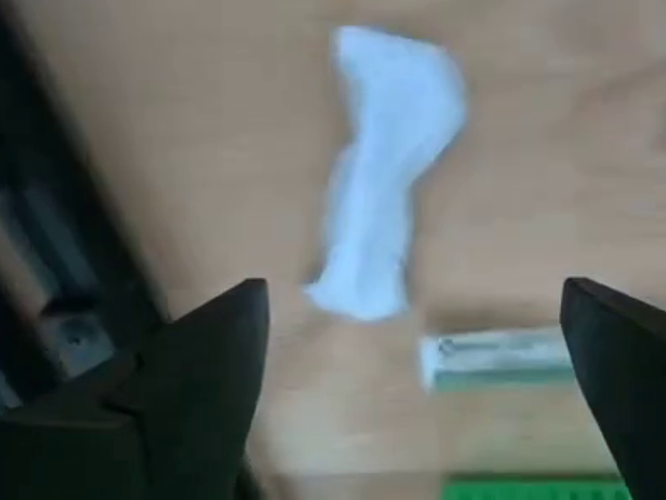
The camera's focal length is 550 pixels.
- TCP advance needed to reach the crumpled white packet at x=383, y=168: 0.029 metres
